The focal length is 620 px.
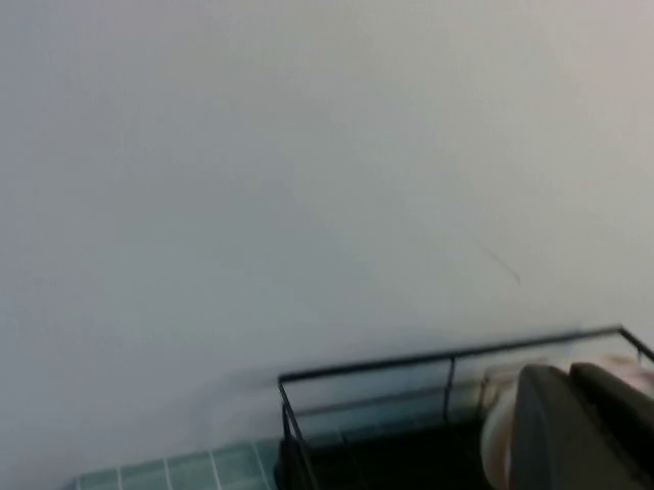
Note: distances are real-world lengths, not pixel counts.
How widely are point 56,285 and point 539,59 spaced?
0.485 meters

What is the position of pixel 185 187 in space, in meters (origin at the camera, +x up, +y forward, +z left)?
(0.057, 0.552, 0.128)

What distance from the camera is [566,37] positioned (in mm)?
571

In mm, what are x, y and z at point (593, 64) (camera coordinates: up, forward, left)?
(176, 592, -249)

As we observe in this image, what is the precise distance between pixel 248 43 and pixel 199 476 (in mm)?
470

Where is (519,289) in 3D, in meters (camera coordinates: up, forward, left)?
(-0.044, 0.709, -0.216)

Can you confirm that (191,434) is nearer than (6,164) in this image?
No

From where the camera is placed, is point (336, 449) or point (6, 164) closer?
point (6, 164)

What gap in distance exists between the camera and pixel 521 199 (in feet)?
2.127

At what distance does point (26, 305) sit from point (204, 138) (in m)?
0.226

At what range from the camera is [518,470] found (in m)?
0.114

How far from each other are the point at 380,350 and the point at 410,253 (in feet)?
0.412

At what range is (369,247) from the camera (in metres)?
0.630

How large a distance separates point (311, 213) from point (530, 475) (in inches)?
19.60

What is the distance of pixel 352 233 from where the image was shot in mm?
617

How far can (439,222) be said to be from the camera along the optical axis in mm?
636

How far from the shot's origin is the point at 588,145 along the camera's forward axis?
636 millimetres

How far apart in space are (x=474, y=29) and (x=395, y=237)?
0.208 m

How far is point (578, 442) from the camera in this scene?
8.5 centimetres

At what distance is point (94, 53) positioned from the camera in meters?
0.480
